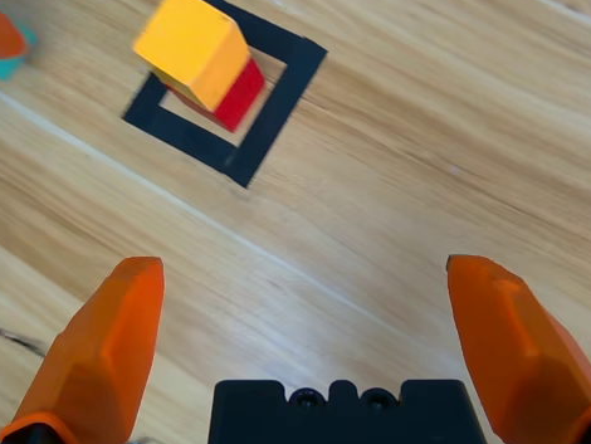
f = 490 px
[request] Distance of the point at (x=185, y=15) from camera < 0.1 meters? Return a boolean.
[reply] false
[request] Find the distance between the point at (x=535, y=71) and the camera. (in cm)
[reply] 29.9 centimeters
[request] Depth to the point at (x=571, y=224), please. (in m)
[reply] 0.286 meters
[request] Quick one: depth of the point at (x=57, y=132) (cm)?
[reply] 34.1 centimeters
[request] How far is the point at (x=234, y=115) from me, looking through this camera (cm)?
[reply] 30.7 centimeters
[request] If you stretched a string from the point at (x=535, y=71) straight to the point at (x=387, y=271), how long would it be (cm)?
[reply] 14.8 centimeters
